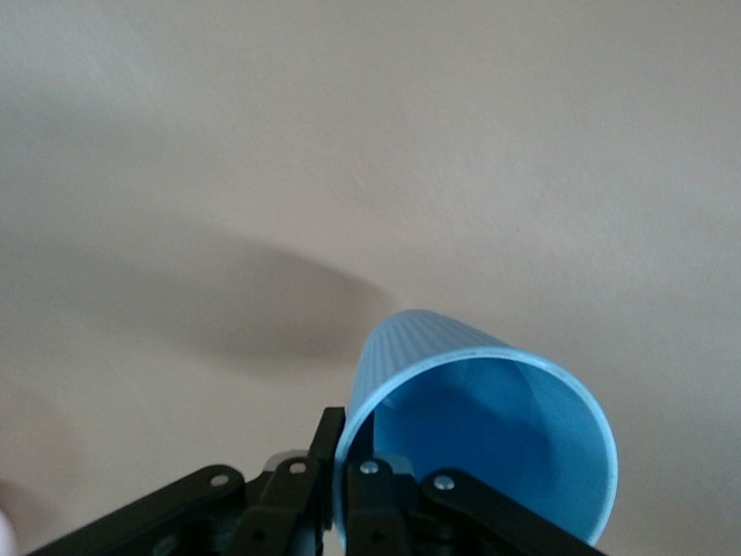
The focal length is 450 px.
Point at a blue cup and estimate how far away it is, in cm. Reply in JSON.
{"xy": [475, 404], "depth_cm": 20.9}
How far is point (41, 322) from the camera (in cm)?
25.3
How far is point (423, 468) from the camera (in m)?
0.193
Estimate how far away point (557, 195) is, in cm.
28.0
